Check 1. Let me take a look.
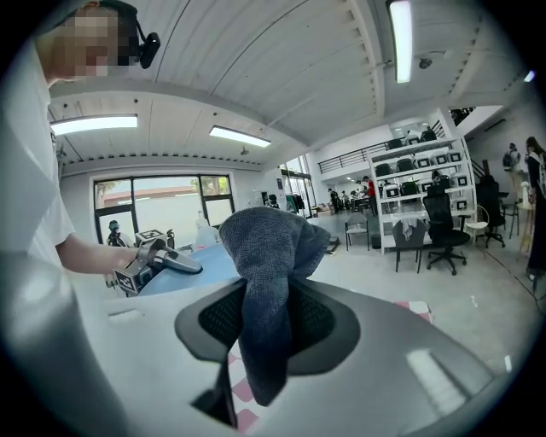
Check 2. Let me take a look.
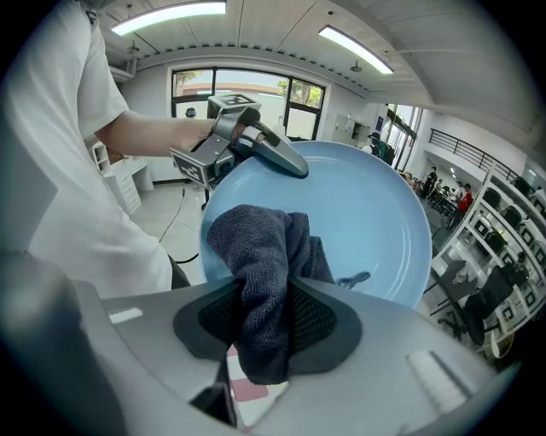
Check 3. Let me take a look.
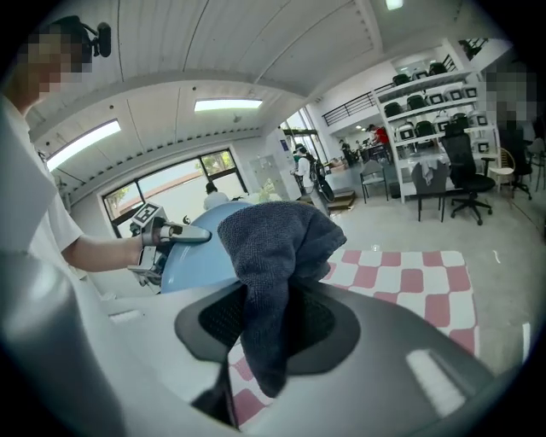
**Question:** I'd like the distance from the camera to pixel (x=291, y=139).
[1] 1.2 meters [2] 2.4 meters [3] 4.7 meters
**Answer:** [3]

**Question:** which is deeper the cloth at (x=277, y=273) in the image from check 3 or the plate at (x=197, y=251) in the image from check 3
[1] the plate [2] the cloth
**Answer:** [1]

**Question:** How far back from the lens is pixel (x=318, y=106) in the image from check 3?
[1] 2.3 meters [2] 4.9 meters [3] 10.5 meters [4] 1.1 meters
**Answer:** [2]

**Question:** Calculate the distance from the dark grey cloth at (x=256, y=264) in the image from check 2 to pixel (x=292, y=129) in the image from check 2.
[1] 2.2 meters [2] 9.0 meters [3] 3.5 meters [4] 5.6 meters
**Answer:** [3]

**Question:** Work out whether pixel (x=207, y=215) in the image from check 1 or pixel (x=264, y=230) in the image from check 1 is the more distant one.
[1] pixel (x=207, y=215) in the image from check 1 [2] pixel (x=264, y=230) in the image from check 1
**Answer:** [1]

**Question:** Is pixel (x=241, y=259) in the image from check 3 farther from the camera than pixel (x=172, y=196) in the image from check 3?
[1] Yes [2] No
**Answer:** [2]

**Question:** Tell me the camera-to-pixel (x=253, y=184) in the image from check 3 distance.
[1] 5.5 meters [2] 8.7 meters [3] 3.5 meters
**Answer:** [3]

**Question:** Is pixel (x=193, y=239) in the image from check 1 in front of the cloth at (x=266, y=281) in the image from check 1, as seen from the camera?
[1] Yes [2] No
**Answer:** [2]

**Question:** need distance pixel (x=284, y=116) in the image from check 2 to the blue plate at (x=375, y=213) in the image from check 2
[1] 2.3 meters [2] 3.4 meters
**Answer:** [2]

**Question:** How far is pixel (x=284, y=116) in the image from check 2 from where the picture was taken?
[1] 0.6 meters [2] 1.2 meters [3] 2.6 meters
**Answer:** [3]

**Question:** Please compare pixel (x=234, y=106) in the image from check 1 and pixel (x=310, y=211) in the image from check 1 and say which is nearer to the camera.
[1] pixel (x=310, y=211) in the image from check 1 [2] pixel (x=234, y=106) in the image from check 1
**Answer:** [2]

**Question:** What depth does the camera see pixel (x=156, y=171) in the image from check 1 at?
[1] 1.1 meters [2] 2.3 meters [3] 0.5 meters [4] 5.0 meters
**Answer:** [2]

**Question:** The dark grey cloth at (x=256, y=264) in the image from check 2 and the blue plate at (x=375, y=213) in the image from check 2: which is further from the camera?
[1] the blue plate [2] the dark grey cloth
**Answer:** [1]

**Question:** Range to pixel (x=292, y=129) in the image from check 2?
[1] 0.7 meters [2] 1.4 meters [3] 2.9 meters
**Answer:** [3]

